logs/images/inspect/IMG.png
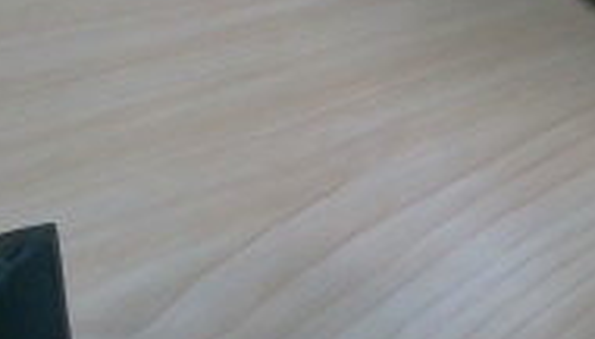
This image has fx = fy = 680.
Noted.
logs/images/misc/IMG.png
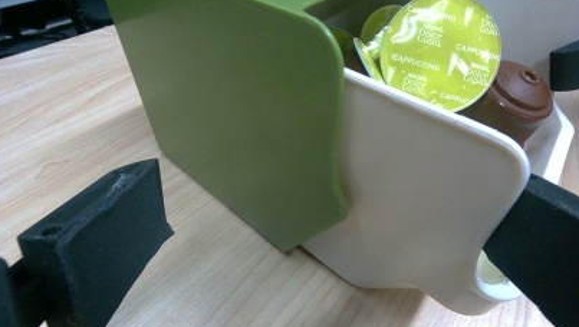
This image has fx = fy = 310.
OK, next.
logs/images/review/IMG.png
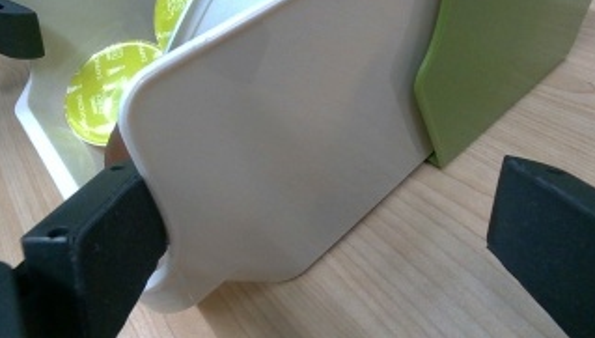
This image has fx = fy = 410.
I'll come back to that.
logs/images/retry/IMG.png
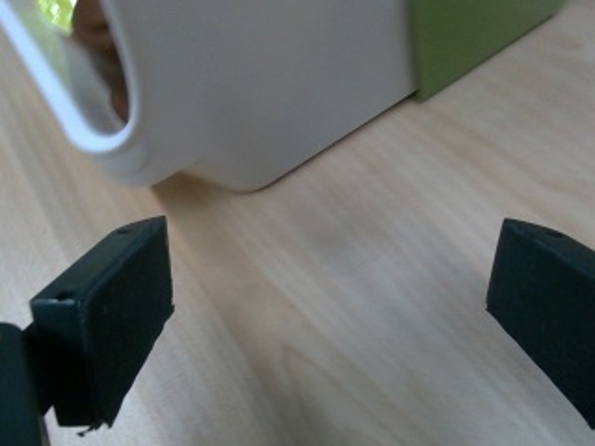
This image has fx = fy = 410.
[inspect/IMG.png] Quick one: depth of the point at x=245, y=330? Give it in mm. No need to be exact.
143 millimetres

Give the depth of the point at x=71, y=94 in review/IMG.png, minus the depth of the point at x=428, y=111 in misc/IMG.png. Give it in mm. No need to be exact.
109 millimetres

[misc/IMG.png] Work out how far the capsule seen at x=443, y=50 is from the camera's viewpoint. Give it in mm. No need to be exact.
135 millimetres

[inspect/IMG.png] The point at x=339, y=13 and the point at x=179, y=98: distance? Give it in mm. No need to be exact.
58 millimetres

